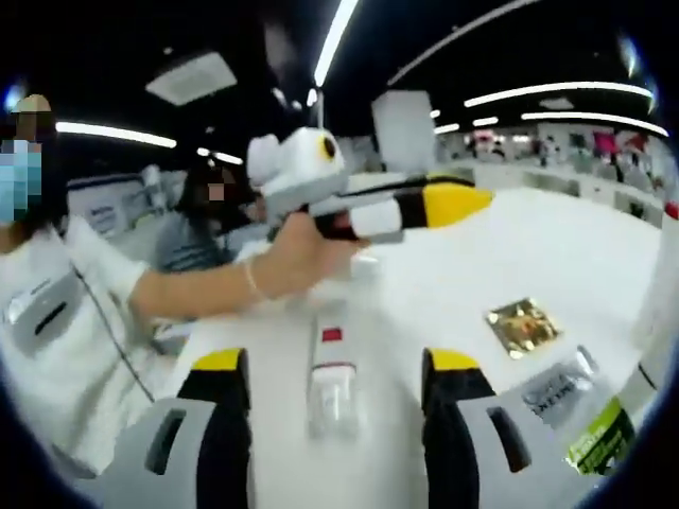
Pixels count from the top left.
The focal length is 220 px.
The camera sees the spot at pixel (408, 98) at a depth of 364.9 centimetres.
Of the pair the spot at pixel (190, 308) and the spot at pixel (279, 384), the one farther out is the spot at pixel (190, 308).
Comparing the spot at pixel (395, 70) and the spot at pixel (524, 256), the smaller distance from the camera belongs to the spot at pixel (524, 256).
The spot at pixel (314, 221) is at a depth of 18.0 centimetres.
From the lens, the spot at pixel (482, 266) is about 25.6 centimetres away.
The straight-line distance between the spot at pixel (279, 384) and the spot at pixel (314, 221) is 13.6 centimetres.
